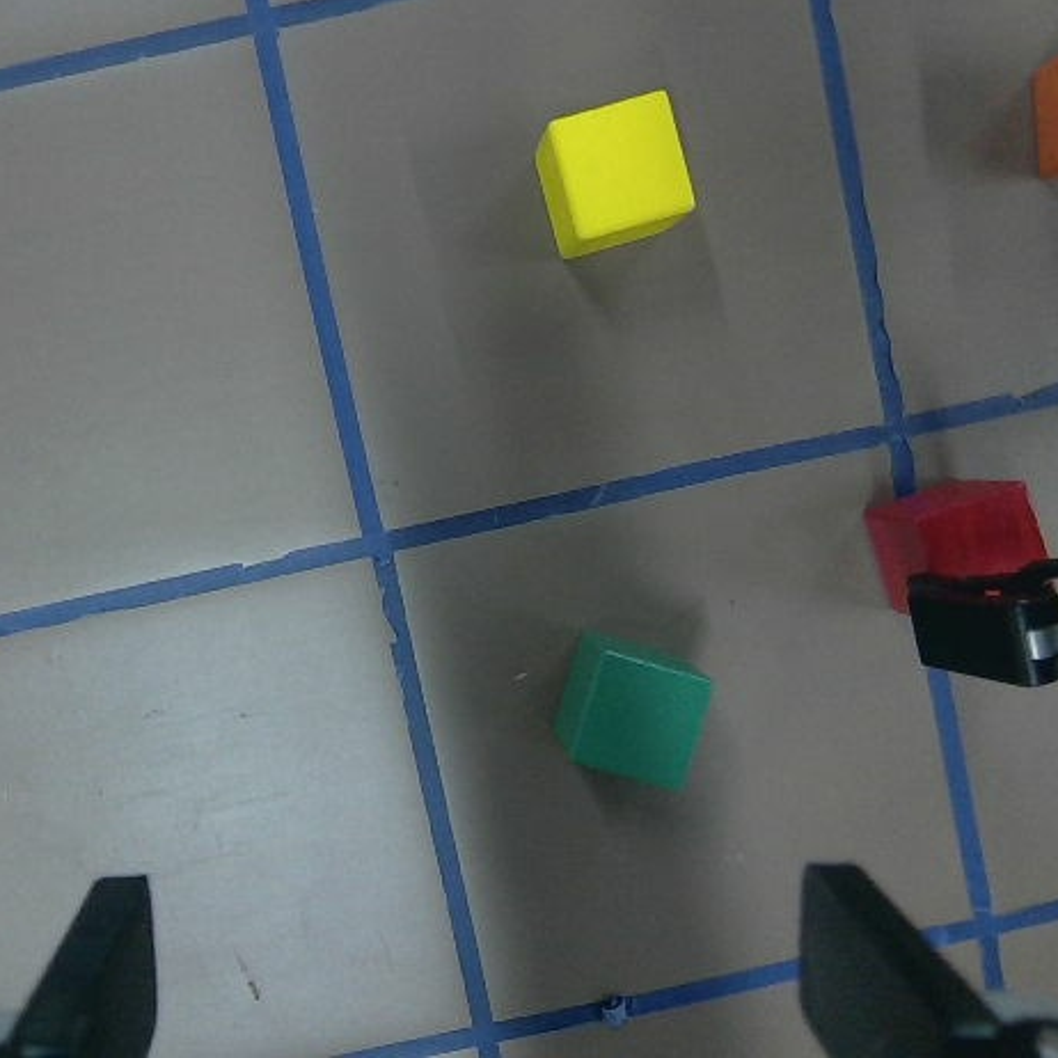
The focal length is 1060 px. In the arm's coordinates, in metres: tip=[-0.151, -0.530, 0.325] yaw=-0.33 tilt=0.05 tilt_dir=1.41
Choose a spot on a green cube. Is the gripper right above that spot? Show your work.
Green cube: at (633, 715)
Spot straight below the gripper: (420, 593)
Gap right in the image ~ 0.086 m
Gap up in the image ~ -0.045 m
Image right, in the arm's axes = (cos(yaw), sin(yaw)) = (cos(-0.33), sin(-0.33)) = (0.946, -0.324)
Image up, in the arm's axes = (-sin(yaw), cos(yaw)) = (0.324, 0.946)
Move = gap right * image right + gap up * image up = 0.086 * (0.946, -0.324) + (-0.045) * (0.324, 0.946) = (0.067, -0.070) m
Goal = tip + move = (-0.151, -0.530) + (0.067, -0.070) = (-0.084, -0.600) m
Length of the move = sqrt(0.067**2 + (-0.070)**2) = 0.097 m
Lined up (within 0.02 m)? 0.097 >= 0.02, so no
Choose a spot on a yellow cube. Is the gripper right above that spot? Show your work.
Yellow cube: at (612, 163)
Spot straight below the gripper: (420, 593)
Gap right in the image ~ 0.078 m
Gap up in the image ~ 0.181 m
Image right, in the arm's axes = (cos(yaw), sin(yaw)) = (cos(-0.33), sin(-0.33)) = (0.946, -0.324)
Image up, in the arm's axes = (-sin(yaw), cos(yaw)) = (0.324, 0.946)
Move = gap right * image right + gap up * image up = 0.078 * (0.946, -0.324) + 0.181 * (0.324, 0.946) = (0.132, 0.146) m
Goal = tip + move = (-0.151, -0.530) + (0.132, 0.146) = (-0.019, -0.384) m
Length of the move = sqrt(0.132**2 + 0.146**2) = 0.197 m
Lined up (within 0.02 m)? 0.197 >= 0.02, so no
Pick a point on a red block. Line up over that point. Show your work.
Red block: at (962, 530)
Spot straight below the gripper: (420, 593)
Gap right in the image ~ 0.222 m
Gap up in the image ~ 0.031 m
Image right, in the arm's axes = (cos(yaw), sin(yaw)) = (cos(-0.33), sin(-0.33)) = (0.946, -0.324)
Image up, in the arm's axes = (-sin(yaw), cos(yaw)) = (0.324, 0.946)
Move = gap right * image right + gap up * image up = 0.222 * (0.946, -0.324) + 0.031 * (0.324, 0.946) = (0.220, -0.043) m
Goal = tip + move = (-0.151, -0.530) + (0.220, -0.043) = (0.069, -0.573) m
Length of the move = sqrt(0.220**2 + (-0.043)**2) = 0.224 m
Lined up before the move (within 0.02 m)? 0.224 >= 0.02, so no
